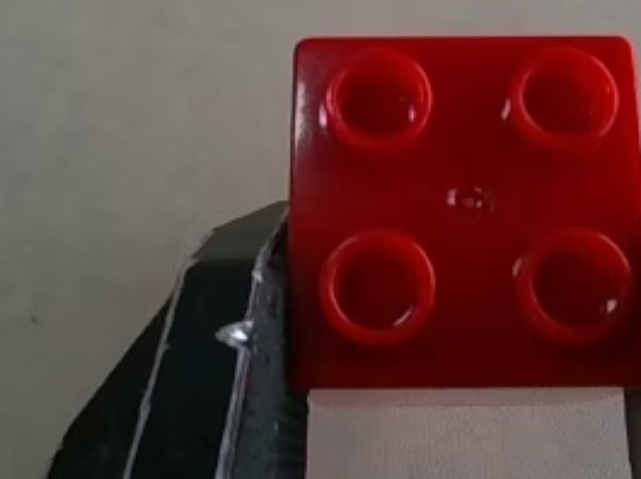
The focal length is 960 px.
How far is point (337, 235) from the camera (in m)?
0.08
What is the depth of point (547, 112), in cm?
8.4
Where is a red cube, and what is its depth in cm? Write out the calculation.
Position in the image: (468, 216)
Edge pixels: (474, 37), (474, 385)
Size in the image = 385 - 37 = 348 px
Physical size ≈ 3.0 cm
Distance from the camera = focal length · physical size / size in the image = 960 · 3.0 / 348 = 8.3 cm
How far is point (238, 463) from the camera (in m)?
0.06
